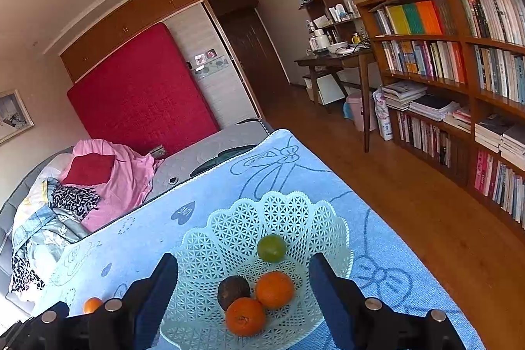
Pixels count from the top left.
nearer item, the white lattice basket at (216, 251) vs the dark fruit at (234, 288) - the dark fruit
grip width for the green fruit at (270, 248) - 3.5cm
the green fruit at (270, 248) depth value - 26.6cm
